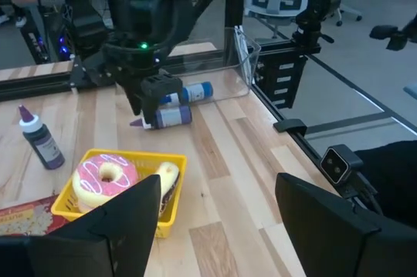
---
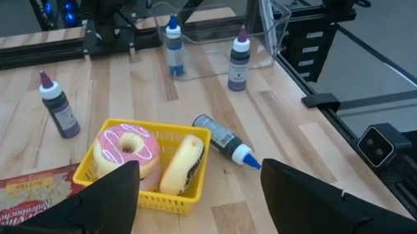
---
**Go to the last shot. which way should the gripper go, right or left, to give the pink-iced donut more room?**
right

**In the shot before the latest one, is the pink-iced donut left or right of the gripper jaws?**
left

